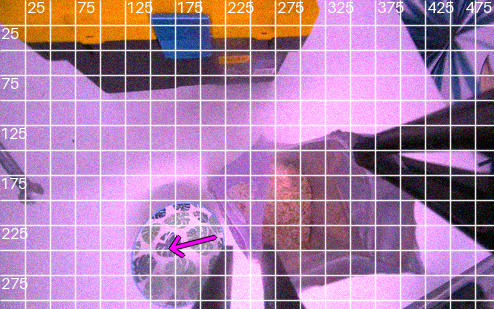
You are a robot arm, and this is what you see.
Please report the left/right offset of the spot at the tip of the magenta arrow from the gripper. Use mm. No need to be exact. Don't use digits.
left one hundred eighteen millimetres
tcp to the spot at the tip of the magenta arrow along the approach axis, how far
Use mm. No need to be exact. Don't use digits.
one hundred seventeen millimetres
